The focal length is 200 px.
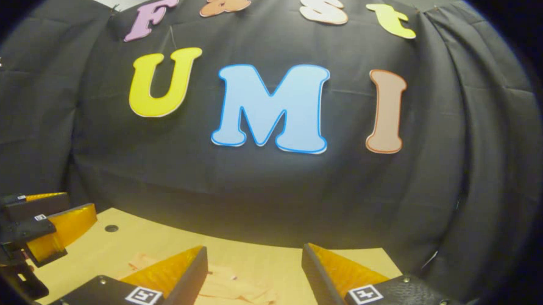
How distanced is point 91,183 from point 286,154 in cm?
88.7

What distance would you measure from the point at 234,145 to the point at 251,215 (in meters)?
0.257

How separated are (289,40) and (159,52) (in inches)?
19.73

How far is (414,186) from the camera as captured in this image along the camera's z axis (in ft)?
1.787

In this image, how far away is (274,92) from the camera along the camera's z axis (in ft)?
1.862

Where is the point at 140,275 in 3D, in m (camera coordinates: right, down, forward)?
(-0.075, 0.081, 0.072)

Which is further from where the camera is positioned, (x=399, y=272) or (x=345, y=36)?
(x=345, y=36)

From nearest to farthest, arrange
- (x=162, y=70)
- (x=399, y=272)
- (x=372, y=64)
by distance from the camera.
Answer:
(x=399, y=272) → (x=372, y=64) → (x=162, y=70)

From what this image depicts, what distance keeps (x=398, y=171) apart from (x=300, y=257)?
0.448 metres

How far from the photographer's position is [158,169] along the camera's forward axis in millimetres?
592

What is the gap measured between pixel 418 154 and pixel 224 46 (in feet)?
2.603

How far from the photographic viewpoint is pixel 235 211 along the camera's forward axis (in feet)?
1.919

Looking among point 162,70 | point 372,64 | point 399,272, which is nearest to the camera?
point 399,272

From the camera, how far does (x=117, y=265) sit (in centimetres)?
30.8

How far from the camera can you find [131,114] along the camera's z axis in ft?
1.919

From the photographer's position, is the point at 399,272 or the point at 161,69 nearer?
the point at 399,272

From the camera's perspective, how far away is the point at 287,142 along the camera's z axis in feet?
1.870

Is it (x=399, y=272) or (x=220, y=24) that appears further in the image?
(x=220, y=24)

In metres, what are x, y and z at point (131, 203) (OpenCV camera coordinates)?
(-0.547, 0.222, 0.599)

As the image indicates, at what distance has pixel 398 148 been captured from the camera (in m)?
0.545

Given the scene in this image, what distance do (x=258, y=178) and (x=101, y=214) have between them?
664 millimetres

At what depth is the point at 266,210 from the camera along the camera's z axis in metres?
0.581

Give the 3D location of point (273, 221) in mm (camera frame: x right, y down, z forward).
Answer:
(9, 248, 581)
